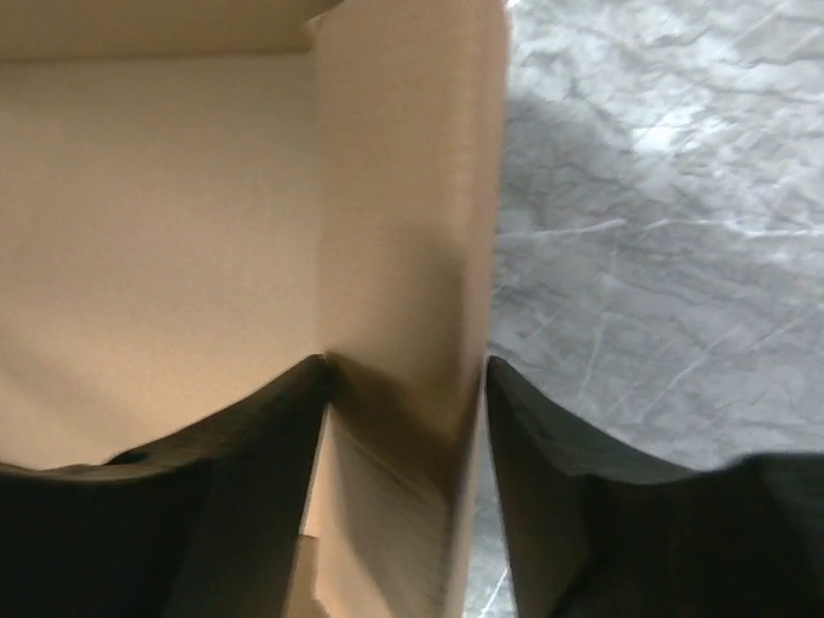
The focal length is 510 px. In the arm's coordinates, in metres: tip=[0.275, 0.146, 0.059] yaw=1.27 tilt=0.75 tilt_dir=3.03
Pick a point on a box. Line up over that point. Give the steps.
Box: at (250, 186)
Where the gripper would land: (403, 369)
Error right in the picture ≈ -0.065 m
Error up in the picture ≈ 0.056 m
Picture right, in the arm's axes = (cos(yaw), sin(yaw)) = (cos(1.27), sin(1.27)) = (0.296, 0.955)
Picture up, in the arm's axes = (-sin(yaw), cos(yaw)) = (-0.955, 0.296)
Move = error right · picture right + error up · picture up = -0.065 · (0.296, 0.955) + 0.056 · (-0.955, 0.296) = (-0.073, -0.045) m
Goal = tip + move = (0.275, 0.146) + (-0.073, -0.045) = (0.202, 0.101) m
Length of the move = √((-0.073)² + (-0.045)²) = 0.086 m
Lined up before the move (within 0.02 m)? 0.086 ≥ 0.02, so no
